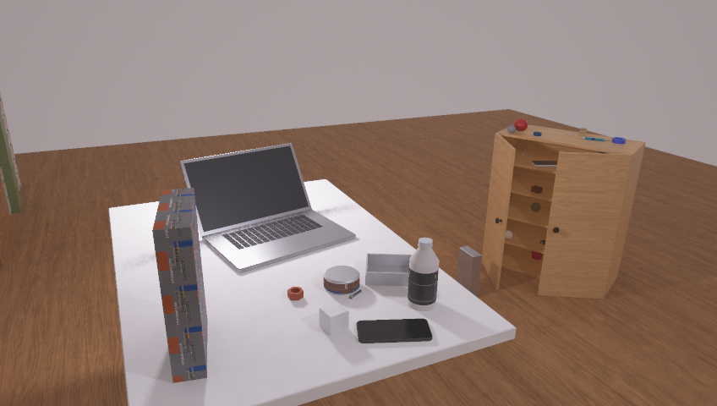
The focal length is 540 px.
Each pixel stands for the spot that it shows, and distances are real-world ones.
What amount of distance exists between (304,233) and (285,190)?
0.653ft

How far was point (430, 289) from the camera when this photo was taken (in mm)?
1153

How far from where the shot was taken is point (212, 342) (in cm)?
105.3

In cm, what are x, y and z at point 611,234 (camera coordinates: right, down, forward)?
(114.8, 14.4, 243.5)

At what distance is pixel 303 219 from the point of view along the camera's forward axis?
5.271ft

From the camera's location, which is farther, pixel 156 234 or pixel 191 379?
pixel 191 379

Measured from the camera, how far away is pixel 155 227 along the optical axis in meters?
0.845

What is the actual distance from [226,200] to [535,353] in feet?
4.568

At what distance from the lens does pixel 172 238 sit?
85.0cm

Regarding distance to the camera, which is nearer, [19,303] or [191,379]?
[191,379]

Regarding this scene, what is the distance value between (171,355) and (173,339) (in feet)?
0.106

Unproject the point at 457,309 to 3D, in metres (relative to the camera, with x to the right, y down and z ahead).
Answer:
(0.216, 0.233, 1.179)

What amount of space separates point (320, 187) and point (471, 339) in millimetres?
974

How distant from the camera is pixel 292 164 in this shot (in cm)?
169.1

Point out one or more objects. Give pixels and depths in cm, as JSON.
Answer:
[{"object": "bottle", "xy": [423, 277], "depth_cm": 113.9}, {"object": "box", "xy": [182, 283], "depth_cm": 88.1}, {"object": "phone", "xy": [393, 331], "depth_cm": 108.4}, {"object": "block", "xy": [333, 318], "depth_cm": 106.9}]

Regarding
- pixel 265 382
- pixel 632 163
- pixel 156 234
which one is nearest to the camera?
pixel 156 234

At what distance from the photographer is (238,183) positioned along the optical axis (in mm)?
1580

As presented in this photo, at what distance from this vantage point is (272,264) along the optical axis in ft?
4.476
